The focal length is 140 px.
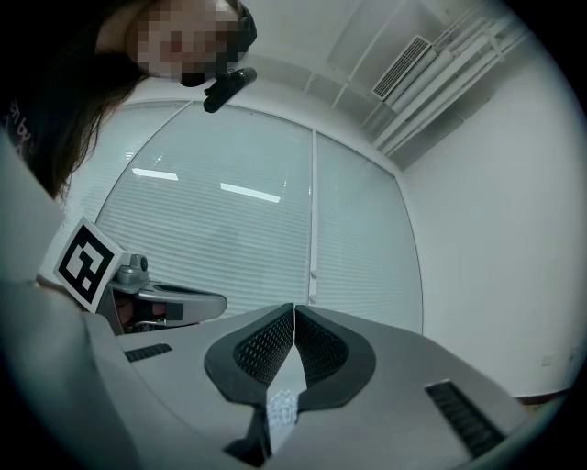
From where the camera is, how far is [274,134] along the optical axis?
84.2 centimetres

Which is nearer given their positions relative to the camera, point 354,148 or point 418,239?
point 418,239

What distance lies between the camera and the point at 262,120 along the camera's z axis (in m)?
0.864

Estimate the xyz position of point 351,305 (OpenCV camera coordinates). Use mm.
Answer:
(279, 340, 604)

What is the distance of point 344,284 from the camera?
24.87 inches

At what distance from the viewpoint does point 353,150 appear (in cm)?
114.0

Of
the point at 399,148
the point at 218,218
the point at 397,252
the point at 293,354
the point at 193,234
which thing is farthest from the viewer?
the point at 399,148

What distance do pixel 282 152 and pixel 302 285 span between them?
77.5 cm

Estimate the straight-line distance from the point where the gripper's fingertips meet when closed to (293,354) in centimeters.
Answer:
49.8

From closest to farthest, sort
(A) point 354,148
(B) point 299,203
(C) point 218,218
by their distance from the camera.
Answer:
(C) point 218,218 → (B) point 299,203 → (A) point 354,148

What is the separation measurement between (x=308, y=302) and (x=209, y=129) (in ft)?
3.702

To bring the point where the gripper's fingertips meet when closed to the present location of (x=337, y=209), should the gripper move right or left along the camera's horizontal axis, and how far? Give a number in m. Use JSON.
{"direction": "right", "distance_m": 0.257}

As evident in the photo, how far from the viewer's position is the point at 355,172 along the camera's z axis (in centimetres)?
100.9

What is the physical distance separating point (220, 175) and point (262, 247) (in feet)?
1.352

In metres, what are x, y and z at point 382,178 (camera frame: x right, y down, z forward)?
(0.870, -0.558, 1.168)

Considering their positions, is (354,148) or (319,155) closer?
(319,155)

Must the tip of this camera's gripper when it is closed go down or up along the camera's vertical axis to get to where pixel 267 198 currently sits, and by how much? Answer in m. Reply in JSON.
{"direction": "up", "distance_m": 0.229}

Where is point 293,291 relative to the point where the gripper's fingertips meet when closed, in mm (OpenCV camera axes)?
(5, 177, 436)

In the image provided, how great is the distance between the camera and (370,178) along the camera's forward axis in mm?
1061

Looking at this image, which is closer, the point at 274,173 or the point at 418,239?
the point at 274,173

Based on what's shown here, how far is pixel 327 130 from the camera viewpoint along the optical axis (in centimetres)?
110.0

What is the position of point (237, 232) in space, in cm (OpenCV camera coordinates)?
(-23.4, -1.1, 54.1)

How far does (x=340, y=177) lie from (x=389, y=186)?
0.658 metres

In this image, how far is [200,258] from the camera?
1.494 ft

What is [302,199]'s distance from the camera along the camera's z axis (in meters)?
0.717

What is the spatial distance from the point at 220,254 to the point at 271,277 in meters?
0.218

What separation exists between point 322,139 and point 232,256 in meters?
1.146
